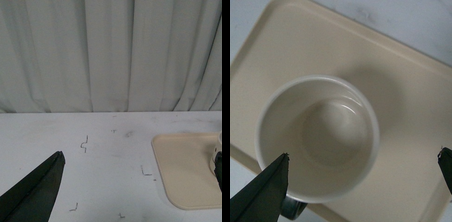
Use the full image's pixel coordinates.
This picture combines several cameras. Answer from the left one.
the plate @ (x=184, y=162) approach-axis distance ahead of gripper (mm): 242
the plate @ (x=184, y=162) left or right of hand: right
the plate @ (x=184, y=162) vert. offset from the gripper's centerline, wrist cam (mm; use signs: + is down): +247
